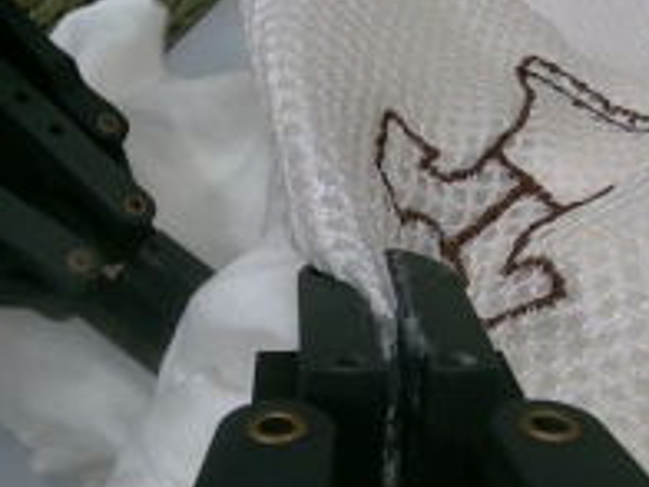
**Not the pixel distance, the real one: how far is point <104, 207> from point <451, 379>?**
10.3 centimeters

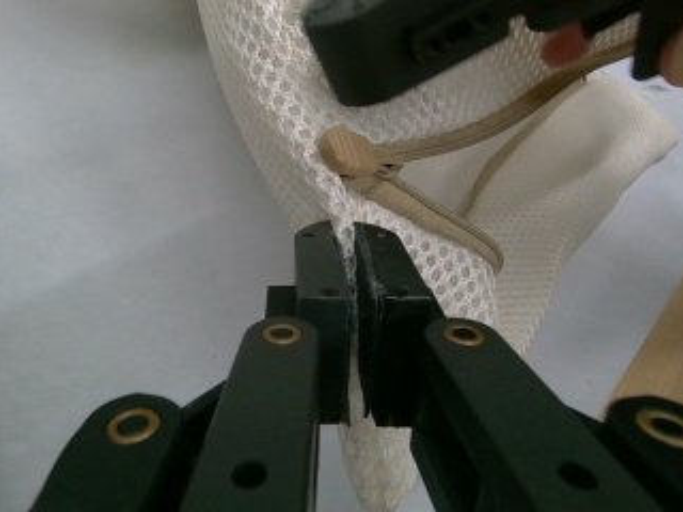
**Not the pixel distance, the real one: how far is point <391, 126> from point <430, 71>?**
1.4 centimeters

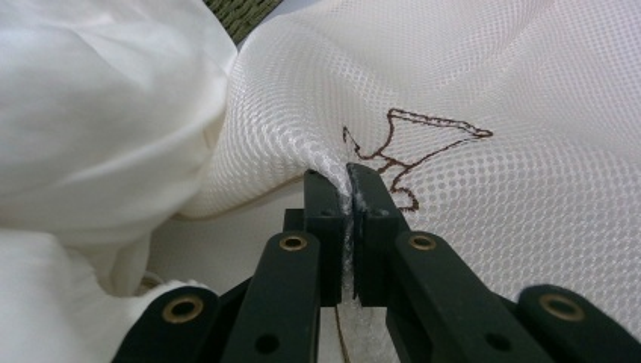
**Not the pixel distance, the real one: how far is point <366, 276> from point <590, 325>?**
4.2 centimeters

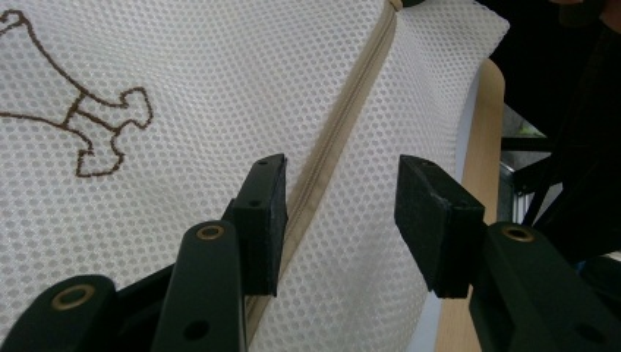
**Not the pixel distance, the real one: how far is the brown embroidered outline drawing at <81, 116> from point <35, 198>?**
3.7 centimeters

